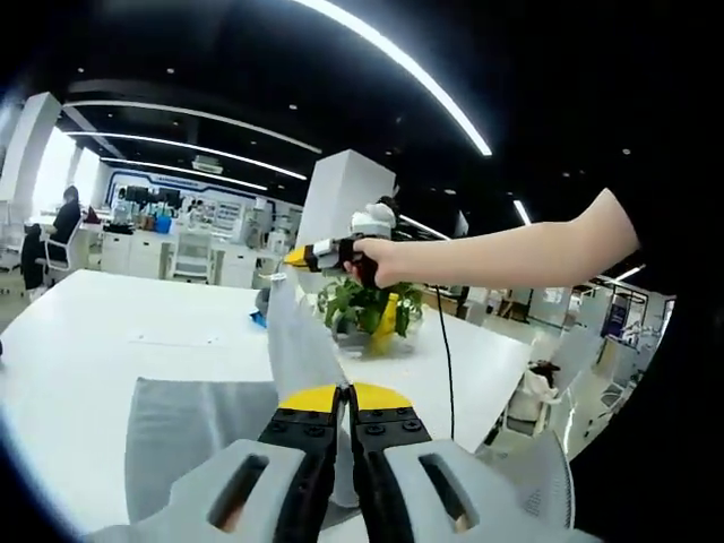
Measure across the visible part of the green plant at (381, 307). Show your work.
Actual size ≈ 39.0 cm
Edges: (318, 301), (421, 311)
Size in the image = √((421 - 318)² + (311 - 301)²) = 103 px
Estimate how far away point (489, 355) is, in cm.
94.6
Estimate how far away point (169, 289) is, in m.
0.803
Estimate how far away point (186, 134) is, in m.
3.168
